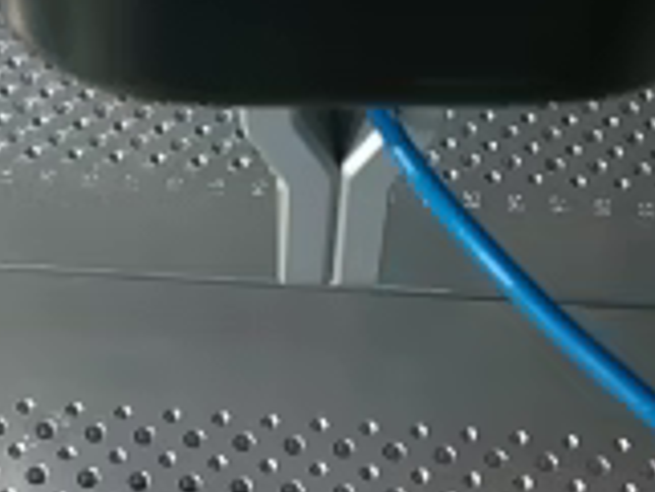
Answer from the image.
real distance the surface at (246, 221) to the surface at (189, 428) (meters): 0.11
estimated depth of the surface at (404, 217) (meters): 0.57
deeper object, the surface at (189, 428) vs the surface at (2, 152): surface at (2, 152)
